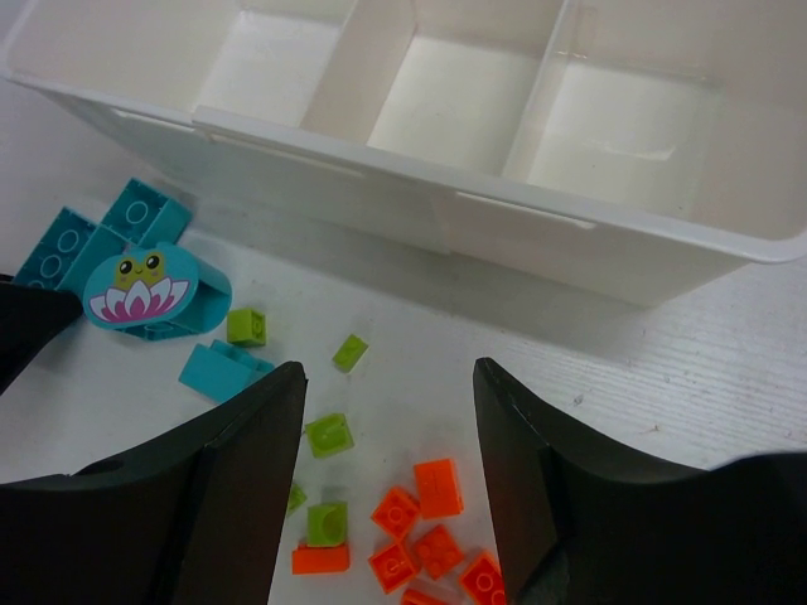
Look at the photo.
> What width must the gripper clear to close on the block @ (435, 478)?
1.7 cm
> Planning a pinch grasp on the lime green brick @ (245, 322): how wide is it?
1.8 cm
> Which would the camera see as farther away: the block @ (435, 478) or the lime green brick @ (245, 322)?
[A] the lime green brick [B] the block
[A] the lime green brick
